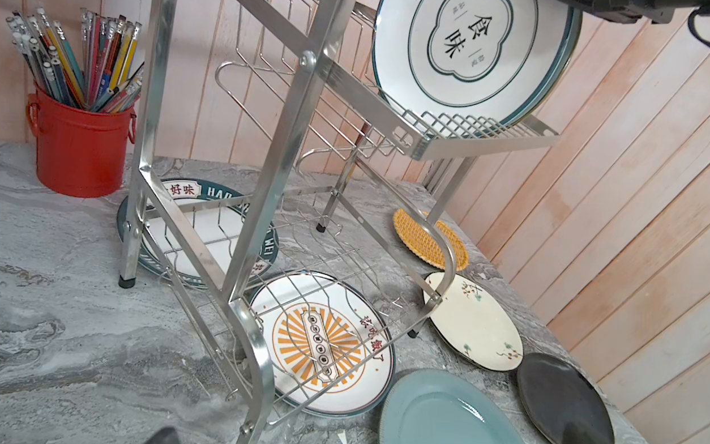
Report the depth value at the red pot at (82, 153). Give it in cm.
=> 46.4 centimeters
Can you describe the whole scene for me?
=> A metal dish rack stands on a grey marbled surface, with a decorated plate on its upper shelf and several more plates and dishes lying around and beneath it. A red container full of pencils sits to the left. Pale wooden planks line the wall behind.
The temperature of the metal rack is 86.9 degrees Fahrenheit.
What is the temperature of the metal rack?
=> The metal rack is at 86.9 degrees Fahrenheit.
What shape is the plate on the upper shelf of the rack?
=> The plate is round.
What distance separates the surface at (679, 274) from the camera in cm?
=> 66.2 centimeters
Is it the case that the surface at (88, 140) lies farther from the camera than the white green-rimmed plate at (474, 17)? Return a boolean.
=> true
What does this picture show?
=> It shows a metal dish rack surrounded by assorted plates on a marbled surface, with a red container of pencils nearby.
